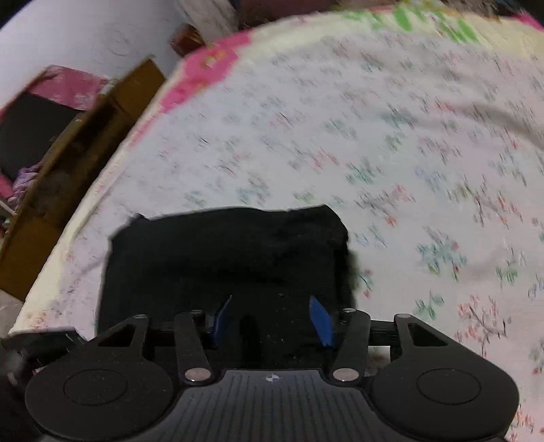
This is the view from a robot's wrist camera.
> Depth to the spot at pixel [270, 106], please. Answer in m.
It's about 0.386m away.
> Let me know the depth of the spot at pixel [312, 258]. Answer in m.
It's 0.151m away.
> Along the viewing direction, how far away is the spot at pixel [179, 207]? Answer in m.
Depth: 0.335m.
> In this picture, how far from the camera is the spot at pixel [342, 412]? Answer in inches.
That's 1.6in.
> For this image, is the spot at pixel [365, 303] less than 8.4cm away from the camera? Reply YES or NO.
NO
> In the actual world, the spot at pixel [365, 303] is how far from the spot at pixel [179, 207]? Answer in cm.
Just about 27.1cm.
